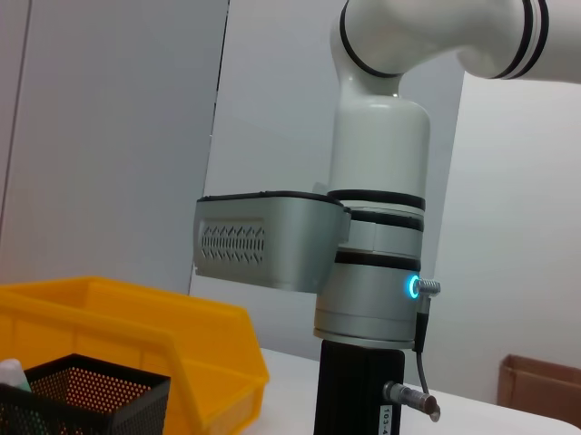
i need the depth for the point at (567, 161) about 253.9 centimetres
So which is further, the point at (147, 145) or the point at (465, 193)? the point at (465, 193)
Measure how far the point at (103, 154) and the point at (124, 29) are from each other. about 16.1 centimetres
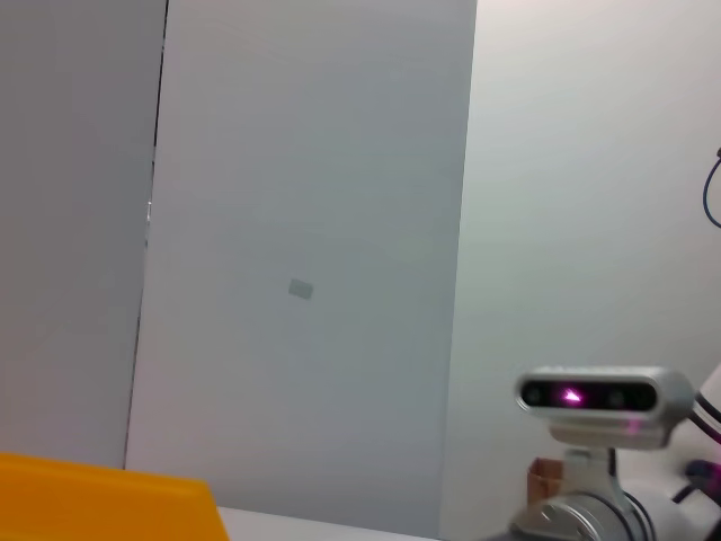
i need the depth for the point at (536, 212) about 255.4 centimetres
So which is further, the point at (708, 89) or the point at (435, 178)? the point at (708, 89)
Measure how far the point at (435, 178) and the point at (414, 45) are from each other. about 17.7 centimetres
